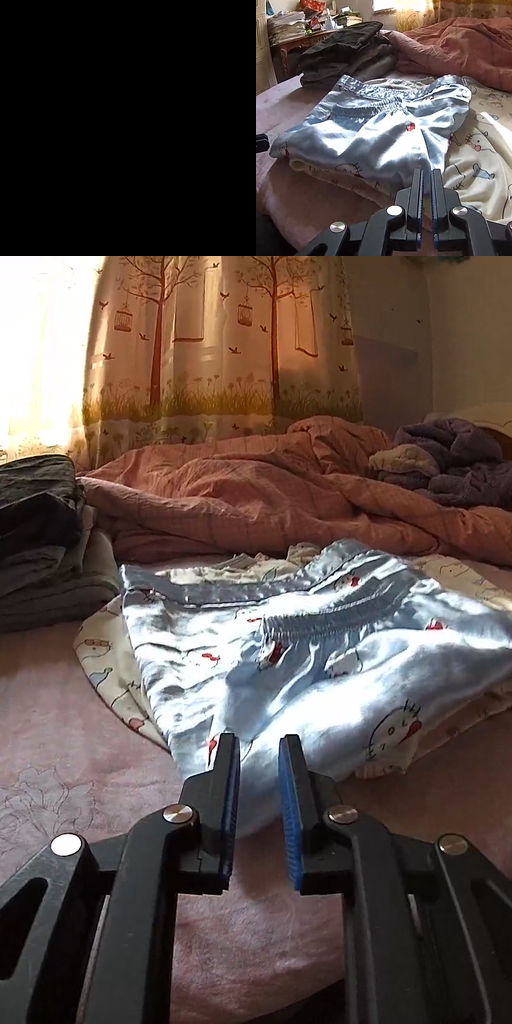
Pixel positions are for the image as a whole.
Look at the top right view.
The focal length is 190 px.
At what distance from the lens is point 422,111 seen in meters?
0.272

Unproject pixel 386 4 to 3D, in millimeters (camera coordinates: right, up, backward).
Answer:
(-41, 1142, -1457)

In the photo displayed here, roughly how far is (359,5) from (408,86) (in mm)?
1640

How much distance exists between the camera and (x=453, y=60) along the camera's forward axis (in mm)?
473

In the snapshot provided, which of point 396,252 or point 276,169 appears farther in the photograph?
point 276,169

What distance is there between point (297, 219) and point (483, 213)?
193mm

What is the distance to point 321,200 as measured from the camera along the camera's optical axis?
7.72 inches

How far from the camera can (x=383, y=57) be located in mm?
639

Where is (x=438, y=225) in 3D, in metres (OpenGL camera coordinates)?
(0.022, -0.042, -0.070)

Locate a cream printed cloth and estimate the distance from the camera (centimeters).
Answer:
(511,149), 19.4 centimeters

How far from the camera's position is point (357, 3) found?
160.1cm

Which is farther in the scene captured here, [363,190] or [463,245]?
[363,190]

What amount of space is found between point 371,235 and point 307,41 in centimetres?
156.2

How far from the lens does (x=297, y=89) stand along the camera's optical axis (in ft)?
2.128

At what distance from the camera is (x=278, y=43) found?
1127 mm

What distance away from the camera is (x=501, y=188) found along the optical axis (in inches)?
5.62

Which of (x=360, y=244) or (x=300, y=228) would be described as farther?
(x=300, y=228)

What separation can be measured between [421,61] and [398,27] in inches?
42.56
